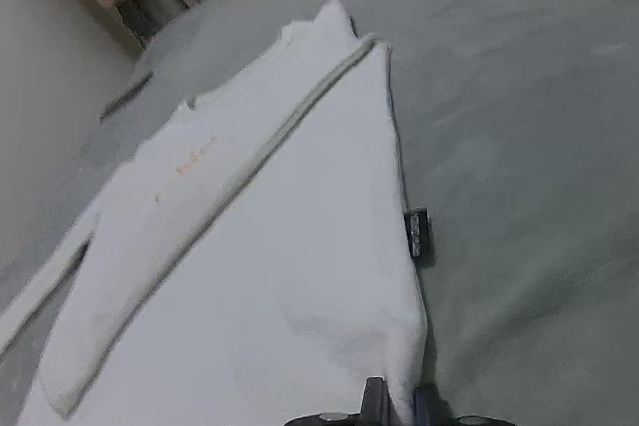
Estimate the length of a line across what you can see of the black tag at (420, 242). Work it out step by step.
True size ≈ 2.5 cm
Edges: (415, 209), (424, 265)
Size in pixels = √((424 - 415)² + (265 - 209)²) = 57 px
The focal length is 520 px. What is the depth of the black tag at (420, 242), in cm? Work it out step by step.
Distance = focal length · true size / size in pixels = 520 · 2.5 / 57 = 22.8 cm
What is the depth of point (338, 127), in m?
0.318
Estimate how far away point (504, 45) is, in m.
0.289
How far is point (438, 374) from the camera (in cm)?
17.4
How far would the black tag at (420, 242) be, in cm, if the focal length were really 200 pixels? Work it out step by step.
Distance = focal length · true size / size in pixels = 200 · 2.5 / 57 = 8.8 cm
